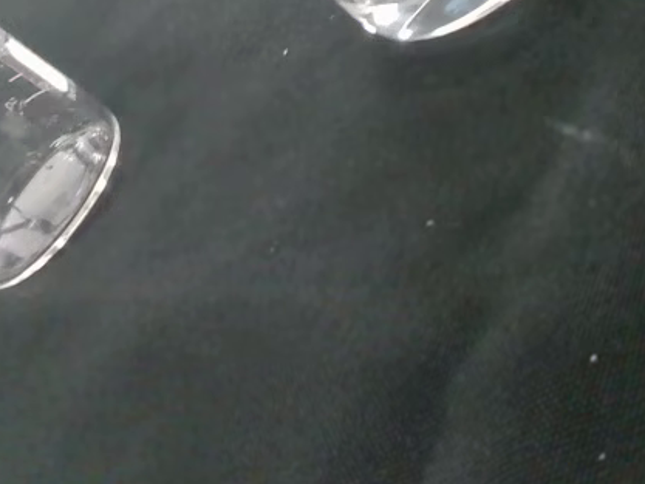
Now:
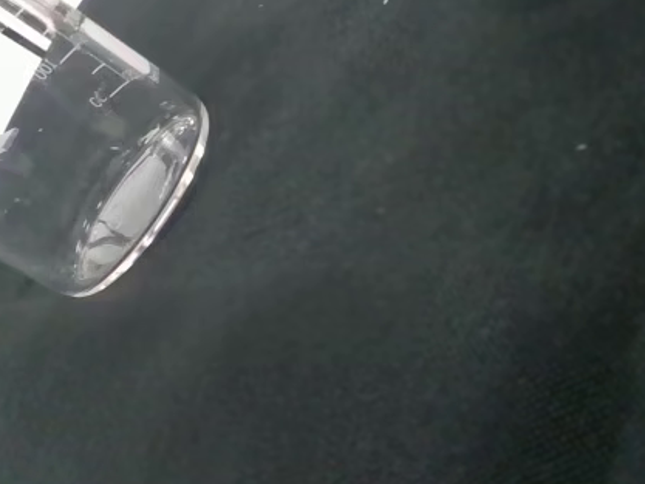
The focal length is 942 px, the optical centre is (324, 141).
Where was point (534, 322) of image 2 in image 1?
[383, 361]
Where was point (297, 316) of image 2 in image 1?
[198, 333]
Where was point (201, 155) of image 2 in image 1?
[114, 166]
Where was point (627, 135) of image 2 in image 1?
[461, 218]
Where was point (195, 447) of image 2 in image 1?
[106, 438]
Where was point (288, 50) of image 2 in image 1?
[196, 78]
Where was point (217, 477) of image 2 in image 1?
[125, 464]
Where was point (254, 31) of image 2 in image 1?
[165, 52]
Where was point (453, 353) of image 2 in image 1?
[322, 379]
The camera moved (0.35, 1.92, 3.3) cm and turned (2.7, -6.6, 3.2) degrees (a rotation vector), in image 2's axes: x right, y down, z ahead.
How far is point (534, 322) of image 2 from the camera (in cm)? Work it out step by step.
In image 1: (383, 361)
Lens distortion: small
Without the rotation = (383, 361) rotated by (-2.7, 6.6, -3.2) degrees = (508, 405)
Disparity in y = 405 - 322 = 83 px
Pixels from centre = 405 - 141 = 264 px
Depth = (focal length * move down - pixels from centre * move ahead) / disparity = (942 * 1.92 - 264 * 3.3) / 83 = (1808.64 - 871.2) / 83 = 937.44 / 83 = 11.3 cm
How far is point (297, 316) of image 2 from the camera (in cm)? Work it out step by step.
In image 1: (198, 333)
Lens distortion: small
Without the rotation = (198, 333) rotated by (-2.7, 6.6, -3.2) degrees = (319, 382)
Disparity in y = 382 - 316 = 66 px
Pixels from centre = 382 - 141 = 241 px
Depth = (focal length * move down - pixels from centre * move ahead) / disparity = (942 * 1.92 - 241 * 3.3) / 66 = (1808.64 - 795.3) / 66 = 1013.34 / 66 = 15.4 cm
